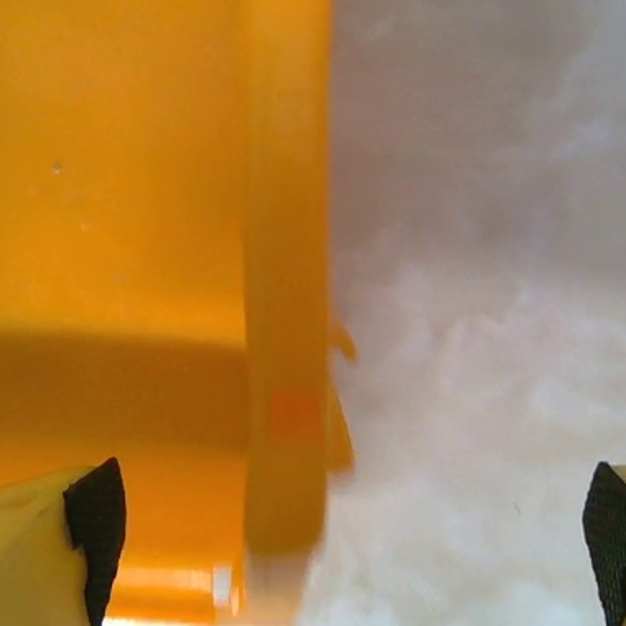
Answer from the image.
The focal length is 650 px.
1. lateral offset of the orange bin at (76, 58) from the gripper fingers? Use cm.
Left 6.3 centimeters
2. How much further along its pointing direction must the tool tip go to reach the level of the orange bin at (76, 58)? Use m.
About 0.085 meters
